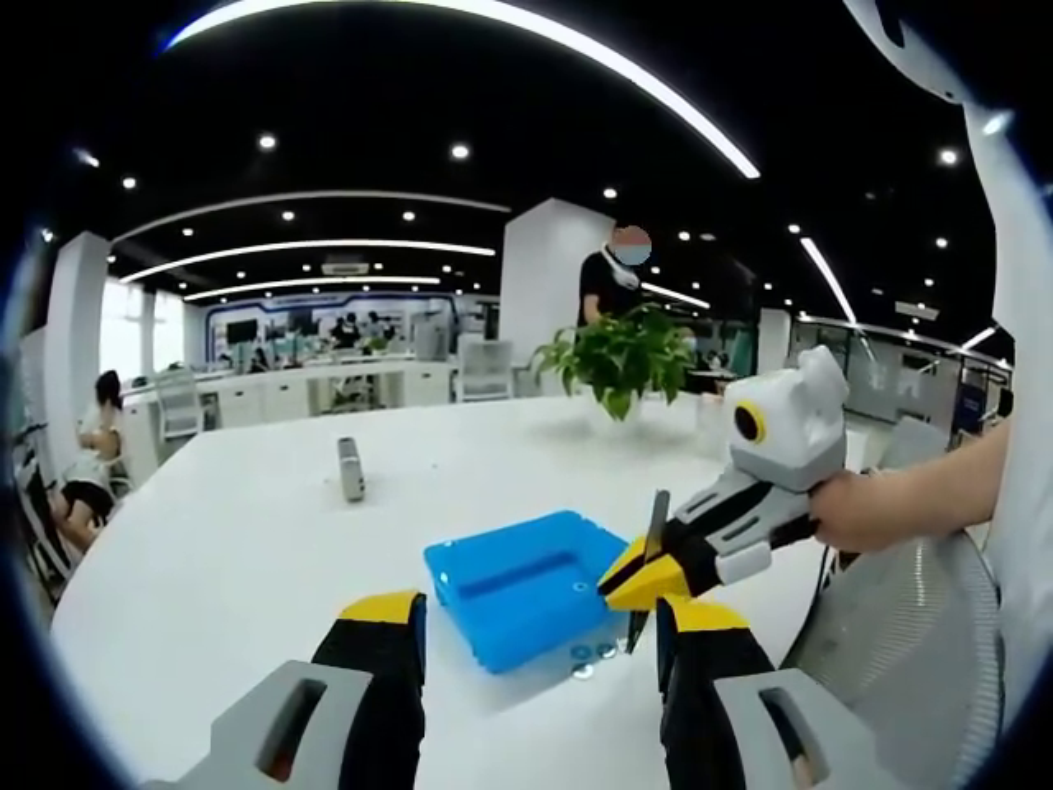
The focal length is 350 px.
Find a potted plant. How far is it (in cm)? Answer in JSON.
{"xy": [630, 354], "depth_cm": 72.8}
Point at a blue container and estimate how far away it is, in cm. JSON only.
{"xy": [517, 585], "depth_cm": 31.3}
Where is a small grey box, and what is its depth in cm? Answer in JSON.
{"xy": [352, 481], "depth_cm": 43.9}
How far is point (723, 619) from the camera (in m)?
0.08
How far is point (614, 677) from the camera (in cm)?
20.9
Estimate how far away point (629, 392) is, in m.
0.75
